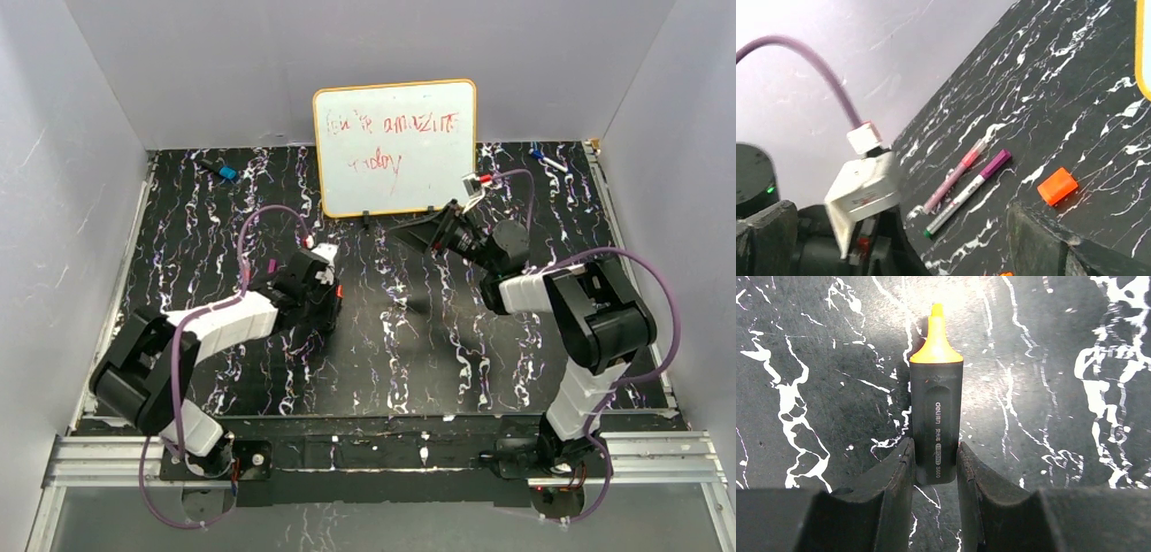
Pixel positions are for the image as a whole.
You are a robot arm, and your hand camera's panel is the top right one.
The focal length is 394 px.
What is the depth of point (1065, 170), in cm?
36.3
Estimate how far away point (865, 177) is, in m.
0.26
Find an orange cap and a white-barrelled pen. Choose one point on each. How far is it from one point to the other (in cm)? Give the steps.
Orange cap: at (1058, 186), depth ≈ 35.4 cm
White-barrelled pen: at (969, 193), depth ≈ 46.3 cm
Gap across the image ≈ 6.8 cm
Depth gap = 46.3 - 35.4 = 10.9 cm
Total distance = sqrt(gap across the image^2 + depth gap^2) = sqrt(6.8^2 + 10.9^2) = 12.8 cm
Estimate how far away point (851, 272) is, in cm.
29.3
